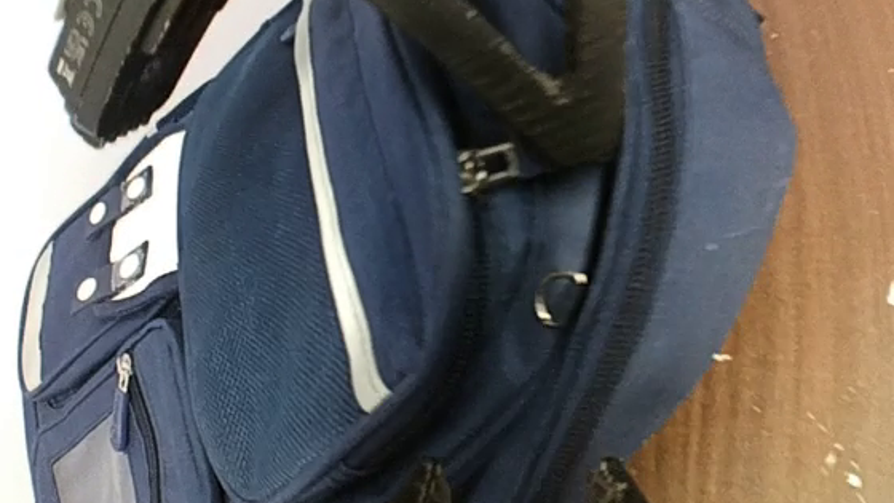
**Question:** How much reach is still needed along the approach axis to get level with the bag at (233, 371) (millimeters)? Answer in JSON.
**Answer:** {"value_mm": 46}

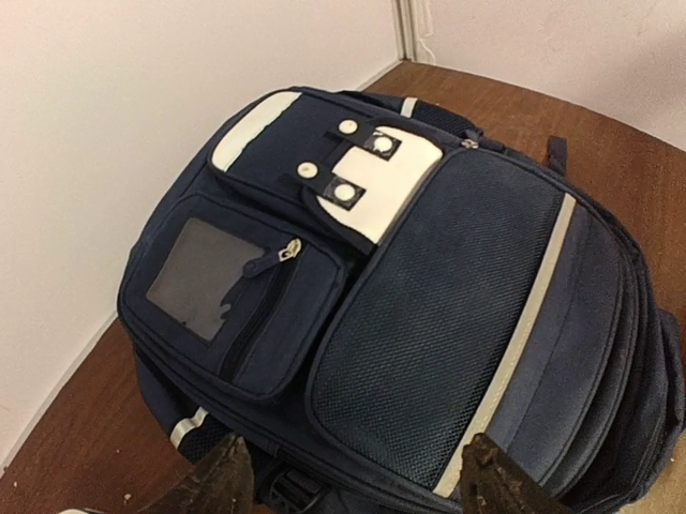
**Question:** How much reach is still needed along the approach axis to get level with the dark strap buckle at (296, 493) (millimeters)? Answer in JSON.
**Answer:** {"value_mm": 58}

